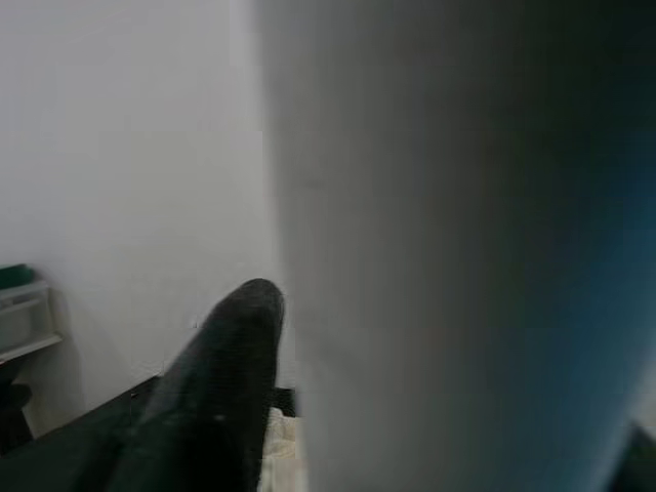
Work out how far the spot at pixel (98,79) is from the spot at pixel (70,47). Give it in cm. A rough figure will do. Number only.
8
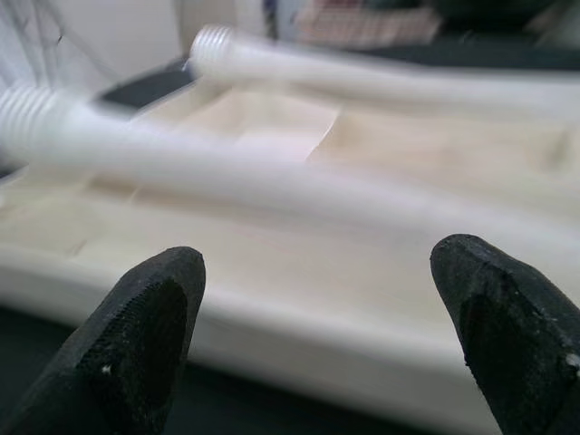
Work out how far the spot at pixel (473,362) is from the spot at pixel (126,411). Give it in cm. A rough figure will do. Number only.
7
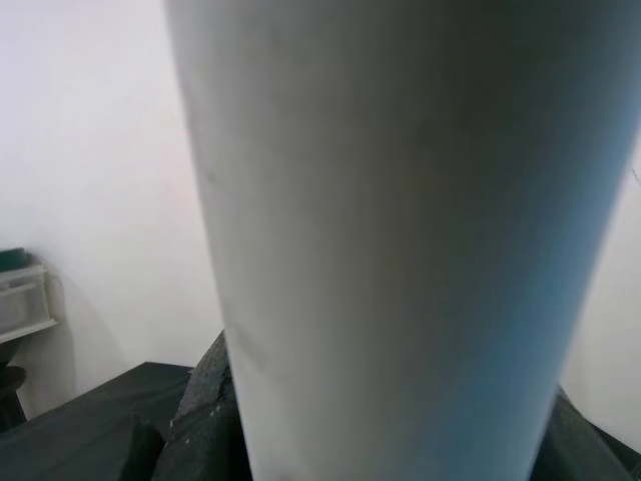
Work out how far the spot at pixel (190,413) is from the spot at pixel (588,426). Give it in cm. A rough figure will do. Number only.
7
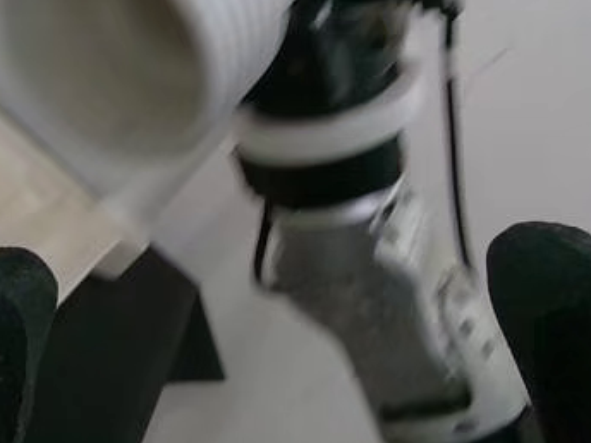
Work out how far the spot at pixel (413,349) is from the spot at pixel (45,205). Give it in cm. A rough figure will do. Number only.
41
